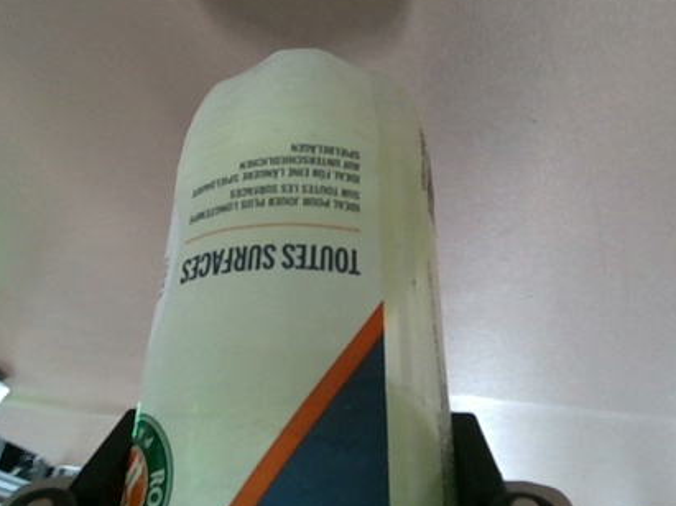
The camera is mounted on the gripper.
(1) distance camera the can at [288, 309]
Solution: 13 cm
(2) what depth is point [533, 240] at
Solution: 32 cm
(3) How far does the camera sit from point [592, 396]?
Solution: 51 cm
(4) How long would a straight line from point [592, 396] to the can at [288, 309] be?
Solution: 45 cm
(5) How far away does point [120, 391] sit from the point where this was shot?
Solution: 71 cm
